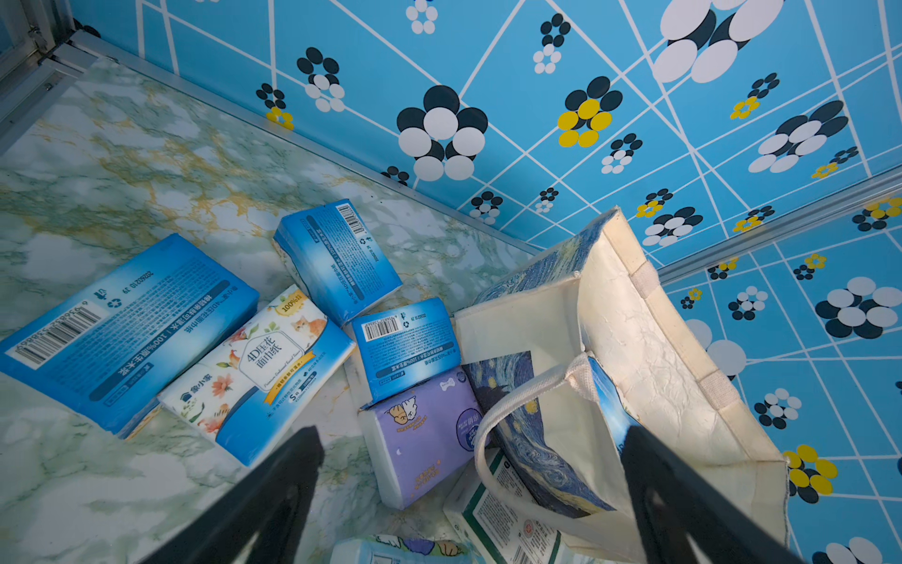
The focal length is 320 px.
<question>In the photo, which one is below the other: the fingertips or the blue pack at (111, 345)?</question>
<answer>the fingertips</answer>
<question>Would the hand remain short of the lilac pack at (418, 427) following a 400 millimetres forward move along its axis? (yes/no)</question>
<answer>no</answer>
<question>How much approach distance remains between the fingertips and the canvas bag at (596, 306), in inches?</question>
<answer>11.7</answer>
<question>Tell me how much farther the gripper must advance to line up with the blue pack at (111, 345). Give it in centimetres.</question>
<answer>12.3</answer>
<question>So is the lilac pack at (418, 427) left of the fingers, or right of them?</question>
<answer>left</answer>
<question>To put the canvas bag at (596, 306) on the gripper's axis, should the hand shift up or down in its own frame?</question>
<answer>down</answer>
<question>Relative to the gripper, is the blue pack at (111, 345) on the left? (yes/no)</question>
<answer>yes</answer>
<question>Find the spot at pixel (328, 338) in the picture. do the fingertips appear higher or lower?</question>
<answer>lower</answer>
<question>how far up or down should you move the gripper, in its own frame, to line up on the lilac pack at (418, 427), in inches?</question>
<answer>9.1 down</answer>
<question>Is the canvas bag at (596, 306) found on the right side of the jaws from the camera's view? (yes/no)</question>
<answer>yes</answer>
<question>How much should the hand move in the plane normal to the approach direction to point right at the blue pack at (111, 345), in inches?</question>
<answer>10.5 left, 2.7 down</answer>
